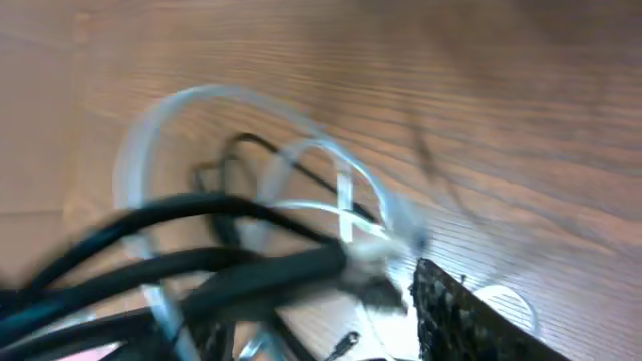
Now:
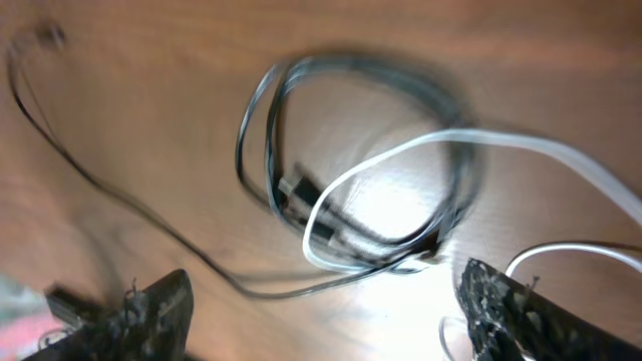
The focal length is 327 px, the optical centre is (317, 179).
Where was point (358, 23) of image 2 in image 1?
[547, 198]
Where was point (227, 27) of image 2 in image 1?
[404, 167]
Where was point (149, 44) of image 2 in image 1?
[321, 160]
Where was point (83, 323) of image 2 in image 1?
on the gripper
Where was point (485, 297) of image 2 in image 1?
on the gripper
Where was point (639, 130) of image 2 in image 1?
out of view
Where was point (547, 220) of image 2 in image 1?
out of view
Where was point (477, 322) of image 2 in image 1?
on the gripper
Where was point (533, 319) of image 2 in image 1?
on the gripper
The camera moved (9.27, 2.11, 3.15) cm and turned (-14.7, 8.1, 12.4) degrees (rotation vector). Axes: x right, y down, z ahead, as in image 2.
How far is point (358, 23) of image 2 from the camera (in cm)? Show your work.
Same point in image 1: (547, 198)
Lens distortion: small
Corrected for the turn = (547, 198) rotated by (14.7, -8.1, -12.4) degrees = (481, 72)
Shift in x = 481 - 358 = 123 px
Pixels from centre = 481 - 317 = 164 px
Depth = (focal length * move right - pixels from centre * move ahead) / shift = (327 * 9.27 - 164 * 3.15) / 123 = (3031.29 - 516.6) / 123 = 2514.69 / 123 = 20.4 cm
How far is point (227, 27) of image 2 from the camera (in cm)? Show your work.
Same point in image 1: (404, 167)
Lens distortion: small
Corrected for the turn = (404, 167) rotated by (14.7, -8.1, -12.4) degrees = (345, 68)
Shift in x = 345 - 227 = 118 px
Pixels from centre = 345 - 317 = 28 px
Depth = (focal length * move right - pixels from centre * move ahead) / shift = (327 * 9.27 - 28 * 3.15) / 118 = (3031.29 - 88.2) / 118 = 2943.09 / 118 = 24.9 cm
